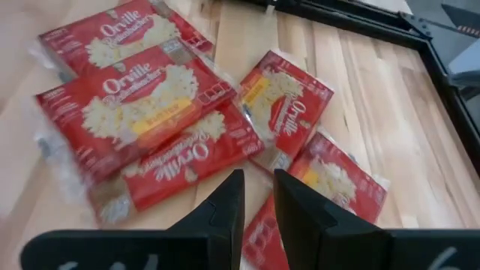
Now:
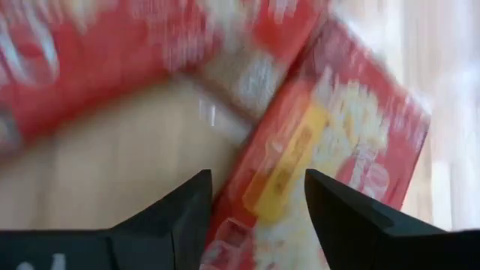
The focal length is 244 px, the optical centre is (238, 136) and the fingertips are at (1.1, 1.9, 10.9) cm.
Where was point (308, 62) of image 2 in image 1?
[306, 151]
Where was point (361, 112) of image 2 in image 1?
[337, 177]
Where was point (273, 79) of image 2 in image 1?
[287, 163]
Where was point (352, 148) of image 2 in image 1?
[333, 195]
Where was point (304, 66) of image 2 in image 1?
[303, 155]
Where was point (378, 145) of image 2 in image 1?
[349, 195]
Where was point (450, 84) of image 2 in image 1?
[402, 175]
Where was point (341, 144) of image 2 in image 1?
[326, 193]
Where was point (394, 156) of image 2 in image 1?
[361, 204]
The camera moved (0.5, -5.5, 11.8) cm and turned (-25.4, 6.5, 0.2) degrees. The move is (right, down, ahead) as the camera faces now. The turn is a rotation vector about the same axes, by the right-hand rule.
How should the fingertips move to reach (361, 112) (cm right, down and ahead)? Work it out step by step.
Match in image 1: (337, 177)
Lens distortion: small
With the camera's turn undone = (337, 177) rotated by (25.4, -6.5, -0.2) degrees = (308, 67)
Parallax in x = 308 - 361 = -53 px
Pixels from centre = 308 - 238 = 70 px
Depth = (focal length × move right - pixels from centre × move ahead) / parallax = (244 × 0.5 - 70 × 11.8) / (-53) = (122 - 826) / (-53) = -704 / (-53) = 13.3 cm
Right of the camera = (x - centre x) × depth / focal length = (361 - 238) × 13.3 / 244 = 6.7 cm
Down from the camera = (y - centre y) × depth / focal length = (112 - 136) × 13.3 / 244 = -1.3 cm
From the fingertips = (right, down, depth) - fingertips = (6.7, -1.3, 13.3) - (1.1, 1.9, 10.9) = (5.6, -3.2, 2.4) cm
Is that point where the fingertips would close? no
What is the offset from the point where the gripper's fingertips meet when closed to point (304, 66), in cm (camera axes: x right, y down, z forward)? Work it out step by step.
Match in image 1: (303, 155)
Lens distortion: small
With the camera's turn undone = (303, 155) rotated by (25.4, -6.5, -0.2) degrees = (277, 43)
Parallax in x = 277 - 304 = -27 px
Pixels from centre = 277 - 238 = 39 px
Depth = (focal length × move right - pixels from centre × move ahead) / parallax = (244 × 0.5 - 39 × 11.8) / (-27) = (122 - 460.2) / (-27) = -338.2 / (-27) = 12.5 cm
Right of the camera = (x - centre x) × depth / focal length = (304 - 238) × 12.5 / 244 = 3.4 cm
Down from the camera = (y - centre y) × depth / focal length = (66 - 136) × 12.5 / 244 = -3.6 cm
From the fingertips = (right, down, depth) - fingertips = (3.4, -3.6, 12.5) - (1.1, 1.9, 10.9) = (2.3, -5.5, 1.6) cm
Is that point where the fingertips would close? no
